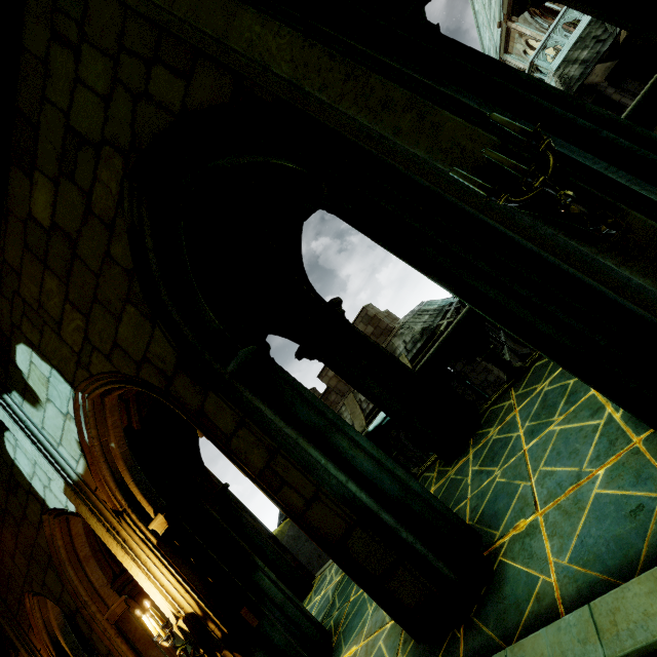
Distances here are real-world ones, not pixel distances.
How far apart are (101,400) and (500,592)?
508 cm

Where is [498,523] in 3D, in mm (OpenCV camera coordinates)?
(1639, 1877, 3170)

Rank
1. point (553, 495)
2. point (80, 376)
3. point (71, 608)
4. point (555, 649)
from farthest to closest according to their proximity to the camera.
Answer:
point (71, 608) → point (80, 376) → point (553, 495) → point (555, 649)

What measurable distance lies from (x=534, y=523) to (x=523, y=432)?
1434 millimetres

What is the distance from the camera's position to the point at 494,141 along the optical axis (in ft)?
5.91

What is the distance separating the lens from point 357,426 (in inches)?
649

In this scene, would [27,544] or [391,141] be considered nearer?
[391,141]

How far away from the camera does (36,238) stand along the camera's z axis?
4.03 metres

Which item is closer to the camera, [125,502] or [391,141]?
[391,141]

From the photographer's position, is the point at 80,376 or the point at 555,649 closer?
the point at 555,649

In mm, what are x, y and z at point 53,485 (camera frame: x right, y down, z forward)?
(-4353, 2481, 5207)

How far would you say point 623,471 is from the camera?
2.32 meters

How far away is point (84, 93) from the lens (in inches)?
126

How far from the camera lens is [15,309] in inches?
181

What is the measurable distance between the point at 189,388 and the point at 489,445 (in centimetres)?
401

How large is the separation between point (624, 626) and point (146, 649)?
7325 mm

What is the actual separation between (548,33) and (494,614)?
21094mm

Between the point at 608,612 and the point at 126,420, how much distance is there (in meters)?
5.58

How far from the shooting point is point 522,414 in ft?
14.3

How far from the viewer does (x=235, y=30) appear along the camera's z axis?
2283 mm

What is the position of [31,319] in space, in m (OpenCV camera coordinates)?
(-4.05, -0.12, 4.48)

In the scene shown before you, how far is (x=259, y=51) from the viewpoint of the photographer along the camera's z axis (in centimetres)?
224

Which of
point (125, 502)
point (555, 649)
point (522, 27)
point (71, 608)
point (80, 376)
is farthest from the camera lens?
point (522, 27)
